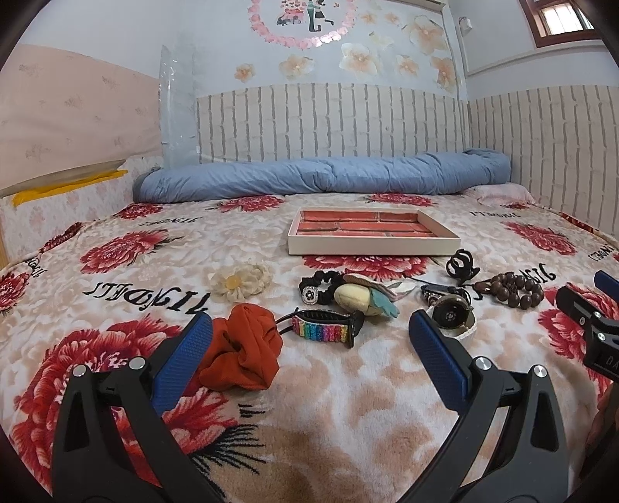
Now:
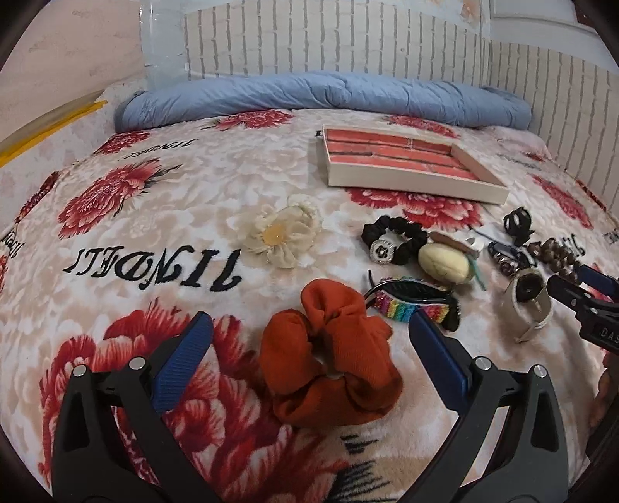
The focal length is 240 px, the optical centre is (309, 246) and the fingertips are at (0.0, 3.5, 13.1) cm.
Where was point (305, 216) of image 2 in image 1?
[256, 271]
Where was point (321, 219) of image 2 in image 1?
[272, 275]
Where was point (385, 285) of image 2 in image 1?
[299, 312]
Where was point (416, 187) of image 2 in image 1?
[364, 250]
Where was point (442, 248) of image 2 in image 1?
[349, 286]
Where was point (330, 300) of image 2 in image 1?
[246, 314]
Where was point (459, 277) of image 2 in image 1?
[360, 305]
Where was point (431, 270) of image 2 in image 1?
[340, 303]
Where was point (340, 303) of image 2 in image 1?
[253, 317]
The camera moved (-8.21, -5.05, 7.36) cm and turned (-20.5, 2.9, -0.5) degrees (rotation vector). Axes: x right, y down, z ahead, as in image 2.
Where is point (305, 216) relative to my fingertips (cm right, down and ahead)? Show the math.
In image 1: (256, 271)
Lens distortion: small
Corrected for the turn = (256, 271) rotated by (20.5, -2.9, 0.5) degrees = (241, 183)
Parallax in x = 241 - 305 = -64 px
Pixels from centre = 241 - 309 = -68 px
Depth = (focal length * move right - pixels from centre * move ahead) / parallax = (240 * (-8.21) - (-68) * 7.36) / (-64) = (-1970.4 - (-500.48)) / (-64) = -1469.92 / (-64) = 23.0 cm
Right of the camera = (x - centre x) * depth / focal length = (305 - 309) * 23.0 / 240 = -0.4 cm
Down from the camera = (y - centre y) * depth / focal length = (216 - 246) * 23.0 / 240 = -2.9 cm
From the fingertips = (right, down, depth) - fingertips = (-0.4, -2.9, 23.0) - (0.0, 3.5, 13.1) = (-0.4, -6.4, 9.9) cm
Is that point where the fingertips would close? no
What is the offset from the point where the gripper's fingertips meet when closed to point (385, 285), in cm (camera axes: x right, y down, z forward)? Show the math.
In image 1: (299, 312)
Lens distortion: small
Corrected for the turn = (299, 312) rotated by (20.5, -2.9, 0.5) degrees = (287, 224)
Parallax in x = 287 - 385 = -98 px
Pixels from centre = 287 - 309 = -22 px
Depth = (focal length * move right - pixels from centre * move ahead) / parallax = (240 * (-8.21) - (-22) * 7.36) / (-98) = (-1970.4 - (-161.92)) / (-98) = -1808.48 / (-98) = 18.5 cm
Right of the camera ≈ 6.1 cm
Down from the camera ≈ 3.1 cm
From the fingertips = (right, down, depth) - fingertips = (6.1, 3.1, 18.5) - (0.0, 3.5, 13.1) = (6.1, -0.4, 5.4) cm
Is that point where the fingertips would close? no
